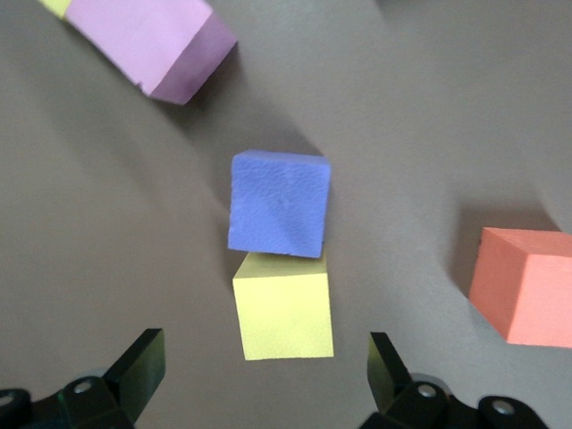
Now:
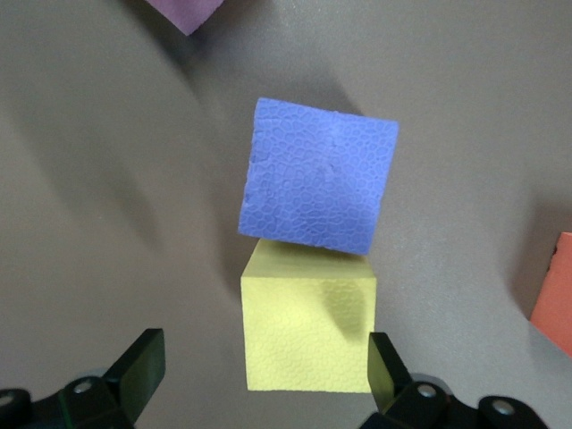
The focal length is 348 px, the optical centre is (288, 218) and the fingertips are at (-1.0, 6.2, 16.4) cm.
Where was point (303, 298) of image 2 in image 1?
[278, 291]
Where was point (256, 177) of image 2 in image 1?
[236, 209]
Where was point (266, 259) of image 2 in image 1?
[252, 264]
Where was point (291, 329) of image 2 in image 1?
[272, 313]
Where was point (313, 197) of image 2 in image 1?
[277, 220]
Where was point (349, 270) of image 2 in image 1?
[310, 268]
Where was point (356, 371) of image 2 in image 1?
[321, 341]
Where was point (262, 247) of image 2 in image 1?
[251, 256]
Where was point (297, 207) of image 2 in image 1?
[267, 228]
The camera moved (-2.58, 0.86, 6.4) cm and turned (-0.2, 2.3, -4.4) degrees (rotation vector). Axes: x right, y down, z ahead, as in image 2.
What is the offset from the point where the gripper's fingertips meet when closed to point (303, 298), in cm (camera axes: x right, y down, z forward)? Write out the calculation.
In image 1: (278, 291)
Lens distortion: small
Without the rotation = (278, 291) rotated by (0.2, -2.3, 4.4) degrees = (258, 288)
Parallax in x = 258 - 303 = -45 px
Pixels from centre = 258 - 288 = -30 px
Depth = (focal length · move right - pixels from centre · move ahead) / parallax = (348 · (-2.58) - (-30) · 6.4) / (-45) = (-897.84 - (-192)) / (-45) = -705.84 / (-45) = 15.7 cm
Right of the camera = (x - centre x) · depth / focal length = (303 - 288) · 15.7 / 348 = 0.7 cm
Down from the camera = (y - centre y) · depth / focal length = (298 - 218) · 15.7 / 348 = 3.6 cm
Offset = (right, down, depth) - fingertips = (0.7, 3.6, 15.7) - (-1.0, 6.2, 16.4) = (1.7, -2.6, -0.7) cm
Would the fingertips close on that exact spot? no
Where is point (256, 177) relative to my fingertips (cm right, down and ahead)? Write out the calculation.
In image 1: (236, 209)
Lens distortion: small
Without the rotation = (236, 209) rotated by (0.2, -2.3, 4.4) degrees = (223, 203)
Parallax in x = 223 - 256 = -33 px
Pixels from centre = 223 - 288 = -65 px
Depth = (focal length · move right - pixels from centre · move ahead) / parallax = (348 · (-2.58) - (-65) · 6.4) / (-33) = (-897.84 - (-416)) / (-33) = -481.84 / (-33) = 14.6 cm
Right of the camera = (x - centre x) · depth / focal length = (256 - 288) · 14.6 / 348 = -1.3 cm
Down from the camera = (y - centre y) · depth / focal length = (177 - 218) · 14.6 / 348 = -1.7 cm
Offset = (right, down, depth) - fingertips = (-1.3, -1.7, 14.6) - (-1.0, 6.2, 16.4) = (-0.3, -7.9, -1.8) cm
Would the fingertips close on that exact spot? no
